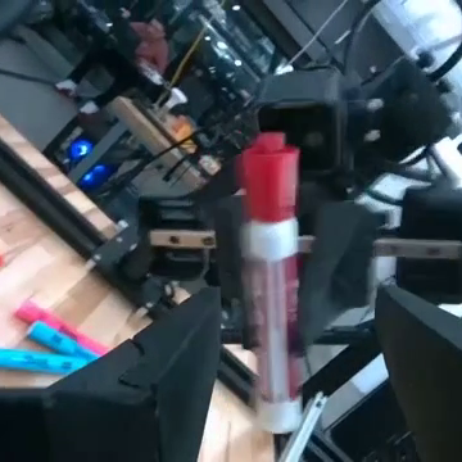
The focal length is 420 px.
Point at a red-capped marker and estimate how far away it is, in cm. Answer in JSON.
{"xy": [268, 158], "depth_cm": 13.5}
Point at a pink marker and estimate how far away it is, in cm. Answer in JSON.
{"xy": [28, 313], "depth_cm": 44.9}
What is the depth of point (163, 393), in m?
0.06
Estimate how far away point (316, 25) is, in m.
4.00
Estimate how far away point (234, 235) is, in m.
0.21
